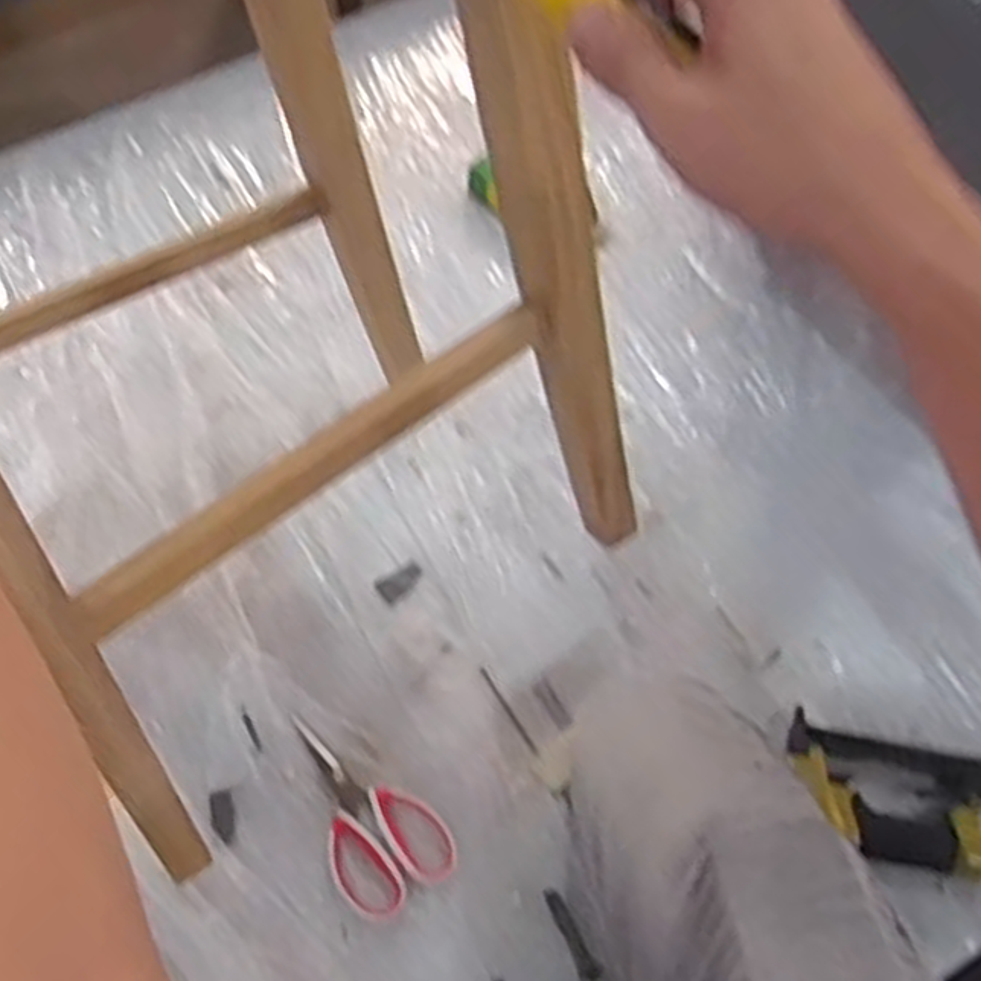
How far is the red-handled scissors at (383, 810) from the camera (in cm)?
88.6
